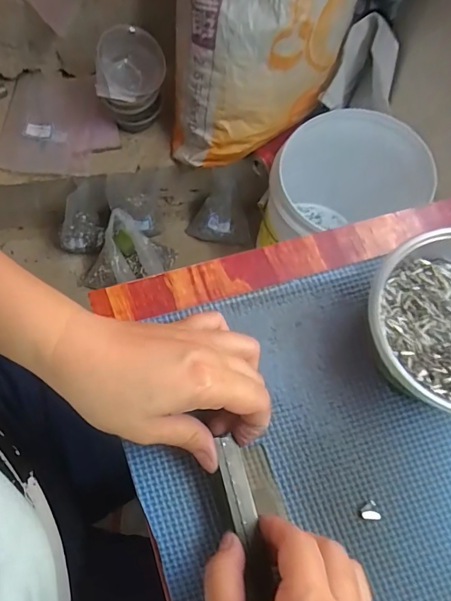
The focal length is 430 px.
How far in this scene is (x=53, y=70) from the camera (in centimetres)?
98.8

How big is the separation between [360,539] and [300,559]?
0.083m

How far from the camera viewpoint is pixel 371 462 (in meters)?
0.292

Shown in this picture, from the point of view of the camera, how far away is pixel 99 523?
448 millimetres

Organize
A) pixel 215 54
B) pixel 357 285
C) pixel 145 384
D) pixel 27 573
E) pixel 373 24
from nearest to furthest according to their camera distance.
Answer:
pixel 145 384 → pixel 27 573 → pixel 357 285 → pixel 215 54 → pixel 373 24

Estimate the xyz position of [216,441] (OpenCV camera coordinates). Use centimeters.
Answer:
(-0.9, 8.9, 25.6)

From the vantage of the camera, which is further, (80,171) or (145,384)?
(80,171)

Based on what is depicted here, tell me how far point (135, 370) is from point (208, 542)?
0.124 meters

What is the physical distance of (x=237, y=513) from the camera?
0.243 m

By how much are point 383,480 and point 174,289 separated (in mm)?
187

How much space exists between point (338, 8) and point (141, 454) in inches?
31.39

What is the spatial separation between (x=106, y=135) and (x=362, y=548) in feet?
3.209

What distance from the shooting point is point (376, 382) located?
1.027 ft

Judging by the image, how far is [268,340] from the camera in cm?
31.1

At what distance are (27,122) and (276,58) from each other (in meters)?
0.515

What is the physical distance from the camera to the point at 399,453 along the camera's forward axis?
297 millimetres

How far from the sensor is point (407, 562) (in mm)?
272

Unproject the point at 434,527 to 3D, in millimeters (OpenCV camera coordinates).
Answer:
(125, 146, 284)

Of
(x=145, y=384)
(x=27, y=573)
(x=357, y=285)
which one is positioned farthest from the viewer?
(x=357, y=285)

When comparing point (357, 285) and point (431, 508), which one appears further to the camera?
point (357, 285)

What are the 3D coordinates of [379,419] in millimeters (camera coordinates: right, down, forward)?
(95, 84, 303)

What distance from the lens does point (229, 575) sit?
0.700 ft
